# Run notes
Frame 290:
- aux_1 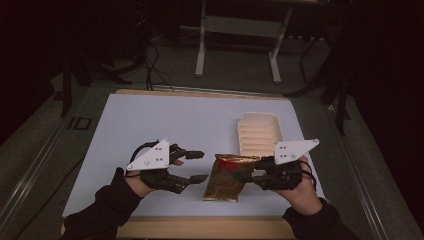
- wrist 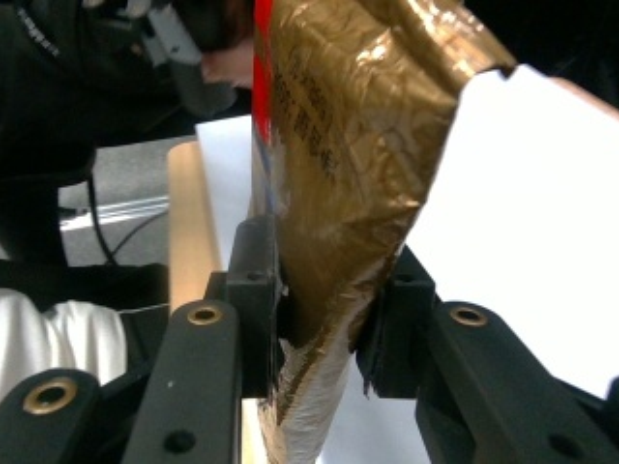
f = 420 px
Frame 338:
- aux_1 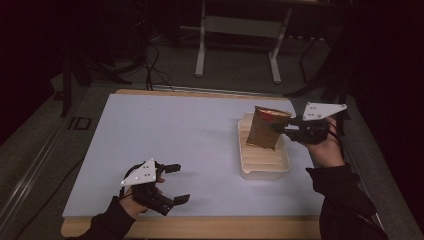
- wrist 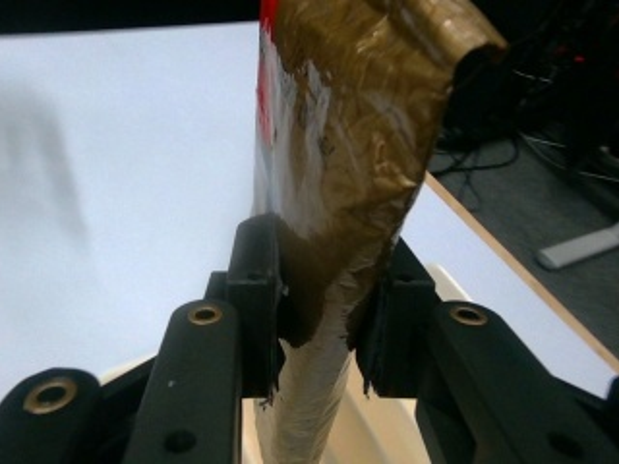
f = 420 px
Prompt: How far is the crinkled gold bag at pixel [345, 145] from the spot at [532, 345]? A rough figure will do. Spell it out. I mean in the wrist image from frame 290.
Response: thirteen inches

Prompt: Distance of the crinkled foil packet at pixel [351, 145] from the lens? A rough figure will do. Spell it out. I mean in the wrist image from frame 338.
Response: two inches

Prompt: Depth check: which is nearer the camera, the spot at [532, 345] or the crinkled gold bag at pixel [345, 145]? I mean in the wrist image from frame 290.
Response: the crinkled gold bag at pixel [345, 145]

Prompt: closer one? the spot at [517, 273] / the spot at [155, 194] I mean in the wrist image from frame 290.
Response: the spot at [517, 273]

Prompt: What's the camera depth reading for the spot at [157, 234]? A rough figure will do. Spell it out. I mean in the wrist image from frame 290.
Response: fifty-eight inches

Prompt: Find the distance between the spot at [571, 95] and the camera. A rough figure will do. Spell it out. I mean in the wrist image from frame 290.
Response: twenty-three inches

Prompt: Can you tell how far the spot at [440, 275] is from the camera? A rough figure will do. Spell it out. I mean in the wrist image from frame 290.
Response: fifteen inches

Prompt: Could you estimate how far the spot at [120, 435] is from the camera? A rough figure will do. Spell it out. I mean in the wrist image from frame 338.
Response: two inches

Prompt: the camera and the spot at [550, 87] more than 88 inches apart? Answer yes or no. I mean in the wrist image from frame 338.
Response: no

